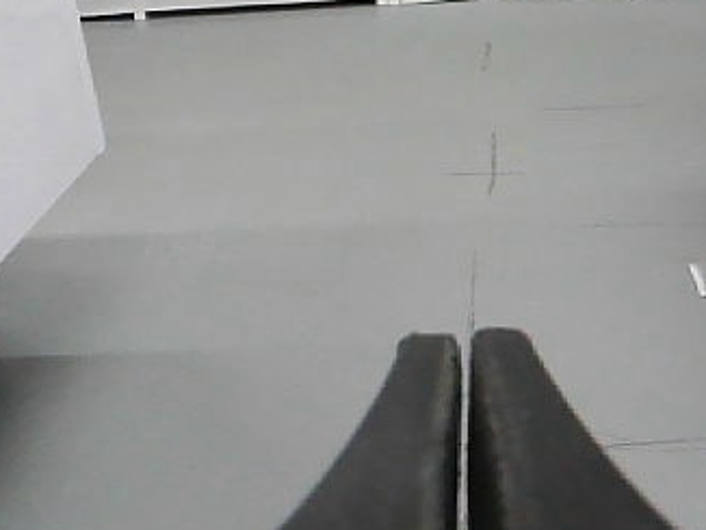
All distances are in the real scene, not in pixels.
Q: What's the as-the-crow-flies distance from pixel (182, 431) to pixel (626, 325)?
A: That's roughly 767 millimeters.
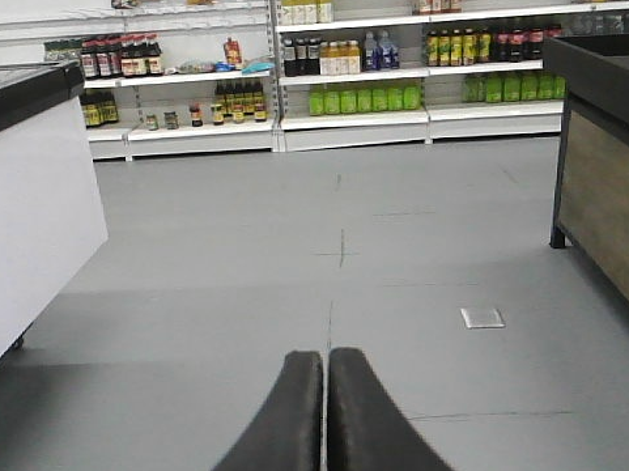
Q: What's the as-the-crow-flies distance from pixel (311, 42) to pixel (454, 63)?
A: That's roughly 864 millimeters.
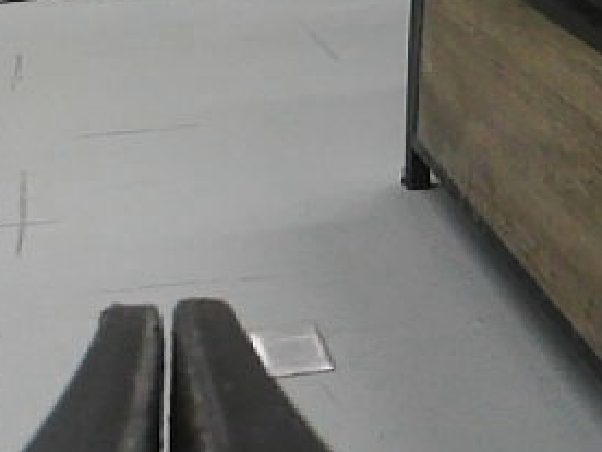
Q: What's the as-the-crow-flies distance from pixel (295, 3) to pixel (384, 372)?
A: That's roughly 1890 millimeters.
